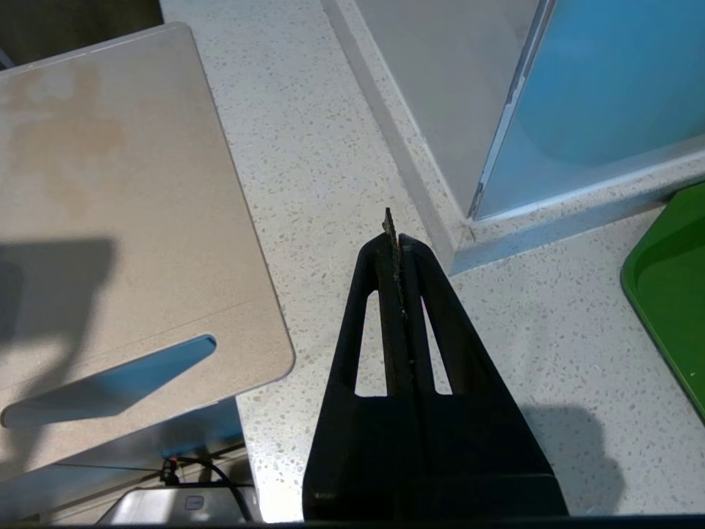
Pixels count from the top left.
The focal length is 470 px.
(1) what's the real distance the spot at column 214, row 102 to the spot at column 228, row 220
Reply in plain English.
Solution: Between the spot at column 214, row 102 and the spot at column 228, row 220, the distance is 14.0cm.
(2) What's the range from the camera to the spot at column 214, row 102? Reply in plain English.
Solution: Relative to the camera, the spot at column 214, row 102 sits at a depth of 44.7cm.
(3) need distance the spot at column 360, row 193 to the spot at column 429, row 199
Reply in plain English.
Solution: A string stretched from the spot at column 360, row 193 to the spot at column 429, row 199 would measure 7.0cm.
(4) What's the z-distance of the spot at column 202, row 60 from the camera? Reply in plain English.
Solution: The spot at column 202, row 60 appears at a camera distance of 47.5cm.
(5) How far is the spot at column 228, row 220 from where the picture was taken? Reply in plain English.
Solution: Relative to the camera, the spot at column 228, row 220 sits at a depth of 37.9cm.
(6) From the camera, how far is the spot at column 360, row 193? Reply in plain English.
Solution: The distance between the lens and the spot at column 360, row 193 is 39.0cm.
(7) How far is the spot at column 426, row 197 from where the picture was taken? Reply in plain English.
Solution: From the lens, the spot at column 426, row 197 is about 34.6cm away.
